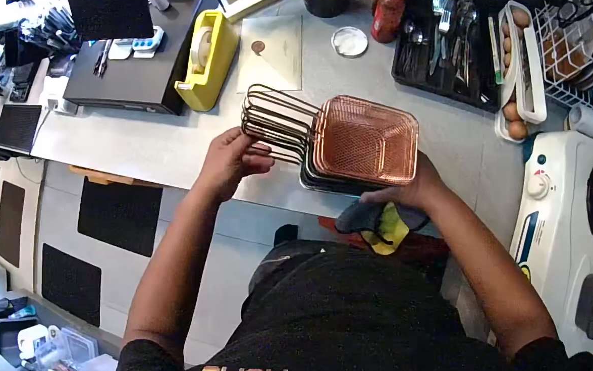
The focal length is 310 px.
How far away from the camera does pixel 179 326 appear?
1.206ft

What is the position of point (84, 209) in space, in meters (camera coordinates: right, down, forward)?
(-1.351, 0.139, 1.634)

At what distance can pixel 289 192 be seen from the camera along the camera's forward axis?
61.1 centimetres

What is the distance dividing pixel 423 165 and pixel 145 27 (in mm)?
575

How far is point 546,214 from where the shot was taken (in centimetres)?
47.3

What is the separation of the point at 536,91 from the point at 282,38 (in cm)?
57.9

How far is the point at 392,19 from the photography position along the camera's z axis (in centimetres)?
55.2

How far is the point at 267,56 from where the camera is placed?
24.88 inches

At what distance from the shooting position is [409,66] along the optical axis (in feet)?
2.038

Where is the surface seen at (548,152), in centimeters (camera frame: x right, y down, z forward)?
(53.4, -7.6, 49.8)

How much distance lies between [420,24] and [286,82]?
344 millimetres

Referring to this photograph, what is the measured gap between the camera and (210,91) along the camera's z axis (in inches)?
24.63

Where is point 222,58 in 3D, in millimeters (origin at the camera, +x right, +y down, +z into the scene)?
(-162, -277, 623)

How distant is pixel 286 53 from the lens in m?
0.632

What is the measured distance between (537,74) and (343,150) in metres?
0.513

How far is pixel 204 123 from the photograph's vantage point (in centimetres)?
63.6
